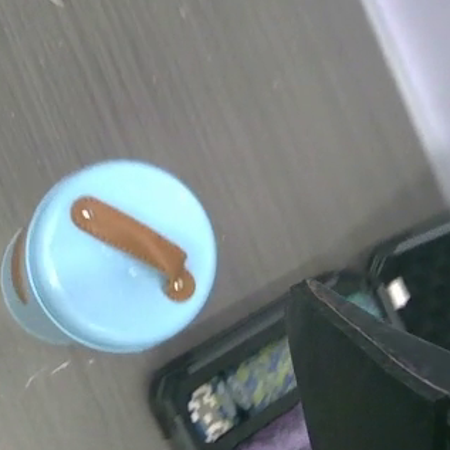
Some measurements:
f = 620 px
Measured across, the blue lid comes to 10.7 cm.
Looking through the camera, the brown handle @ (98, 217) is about 33.5 cm away.
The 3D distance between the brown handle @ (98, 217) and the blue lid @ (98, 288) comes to 3.8 cm.
